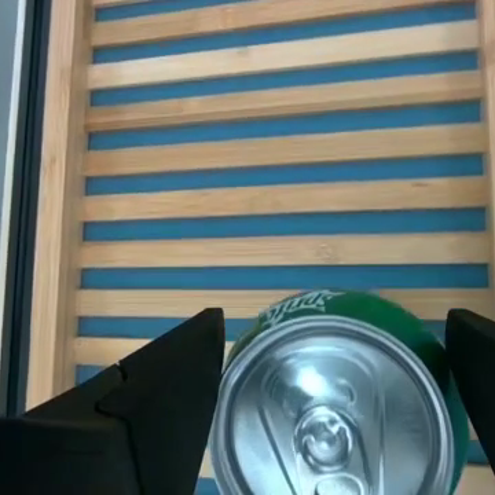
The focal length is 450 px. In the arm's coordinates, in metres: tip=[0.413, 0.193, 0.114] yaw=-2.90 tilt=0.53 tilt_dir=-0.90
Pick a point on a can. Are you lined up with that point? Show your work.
Can: at (341, 424)
Going straight down, the gripper lands at: (338, 328)
Error right in the image ≈ 0.000 m
Error up in the image ≈ -0.024 m
Image right, in the arm's axes = (cos(yaw), sin(yaw)) = (cos(-2.90), sin(-2.90)) = (-0.971, -0.239)
Image up, in the arm's axes = (-sin(yaw), cos(yaw)) = (0.239, -0.971)
Move = error right × image right + error up × image up = 0.000 × (-0.971, -0.239) + (-0.024) × (0.239, -0.971) = (-0.006, 0.023) m
New position = tip + move = (0.413, 0.193) + (-0.006, 0.023) = (0.407, 0.216) m
Distance to move = √((-0.006)² + 0.023²) = 0.024 m
Lined up (within 0.02 m)? 0.024 ≥ 0.02, so no
